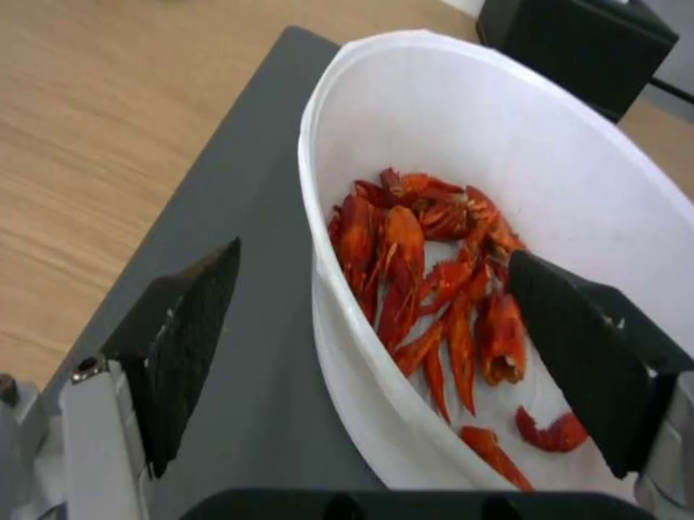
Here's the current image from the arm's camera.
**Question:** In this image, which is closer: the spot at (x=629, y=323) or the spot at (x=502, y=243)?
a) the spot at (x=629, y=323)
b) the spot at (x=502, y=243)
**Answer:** a) the spot at (x=629, y=323)

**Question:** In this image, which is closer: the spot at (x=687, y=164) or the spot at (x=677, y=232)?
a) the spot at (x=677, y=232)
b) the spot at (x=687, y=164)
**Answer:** a) the spot at (x=677, y=232)

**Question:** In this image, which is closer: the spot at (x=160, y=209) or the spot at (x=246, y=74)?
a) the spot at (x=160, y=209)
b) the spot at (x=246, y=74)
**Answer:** a) the spot at (x=160, y=209)

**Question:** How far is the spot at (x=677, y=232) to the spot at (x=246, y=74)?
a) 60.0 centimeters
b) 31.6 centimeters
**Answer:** b) 31.6 centimeters

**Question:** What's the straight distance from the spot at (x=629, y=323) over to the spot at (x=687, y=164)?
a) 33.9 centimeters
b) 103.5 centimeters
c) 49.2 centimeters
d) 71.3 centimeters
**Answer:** c) 49.2 centimeters

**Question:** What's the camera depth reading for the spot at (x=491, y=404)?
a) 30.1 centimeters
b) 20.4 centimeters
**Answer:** b) 20.4 centimeters

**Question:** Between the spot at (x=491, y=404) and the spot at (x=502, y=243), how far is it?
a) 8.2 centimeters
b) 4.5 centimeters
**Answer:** a) 8.2 centimeters

